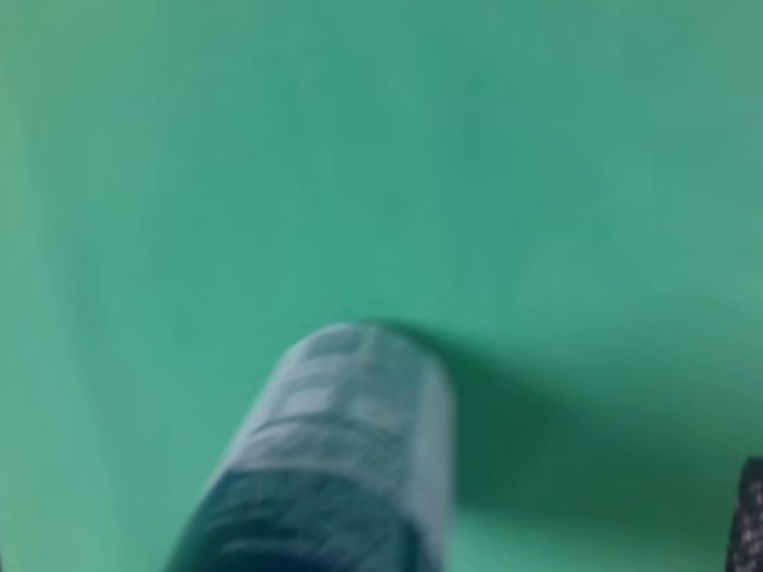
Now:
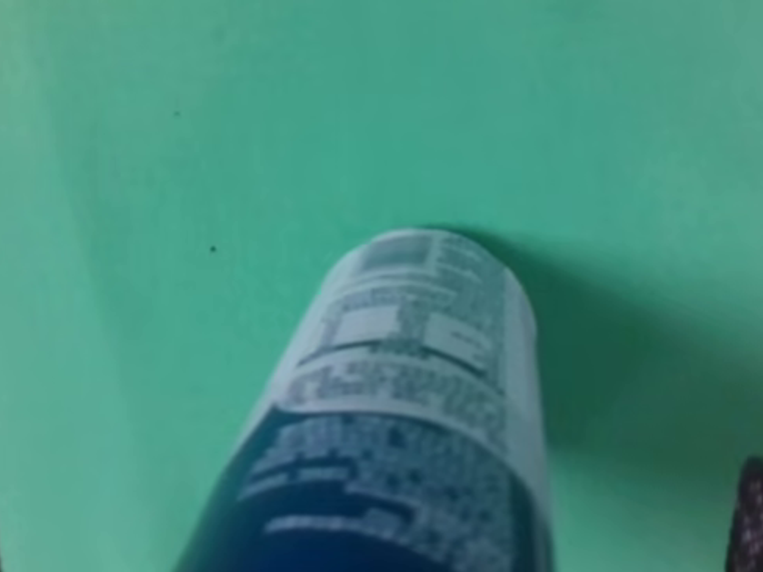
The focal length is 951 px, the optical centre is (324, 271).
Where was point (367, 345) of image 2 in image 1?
[304, 419]
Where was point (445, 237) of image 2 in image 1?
[375, 333]
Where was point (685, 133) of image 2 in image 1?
[573, 243]
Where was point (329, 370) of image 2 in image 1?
[273, 438]
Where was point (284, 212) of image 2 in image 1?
[245, 308]
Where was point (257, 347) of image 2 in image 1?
[223, 424]
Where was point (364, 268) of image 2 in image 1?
[307, 357]
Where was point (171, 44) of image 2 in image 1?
[150, 169]
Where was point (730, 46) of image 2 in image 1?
[605, 174]
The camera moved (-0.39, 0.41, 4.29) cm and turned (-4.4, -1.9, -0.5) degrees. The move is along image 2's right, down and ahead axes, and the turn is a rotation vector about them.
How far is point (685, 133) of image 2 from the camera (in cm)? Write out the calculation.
In image 1: (573, 243)
Lens distortion: small
With the camera's turn undone = (573, 243) rotated by (4.4, 1.9, 0.5) degrees = (609, 171)
Parallax in x = 609 − 685 = -76 px
Pixels from centre = 609 − 324 = 285 px
Depth = (focal length × move right − pixels from centre × move ahead) / parallax = (951 × (-0.39) − 285 × 4.29) / (-76) = (-370.89 − 1222.65) / (-76) = -1593.54 / (-76) = 21.0 cm
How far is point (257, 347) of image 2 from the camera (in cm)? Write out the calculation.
In image 1: (223, 424)
Lens distortion: small
With the camera's turn undone = (223, 424) rotated by (4.4, 1.9, 0.5) degrees = (255, 349)
Parallax in x = 255 − 257 = -2 px, too small to triangulate
Depth by eye ≈ 24.9 cm
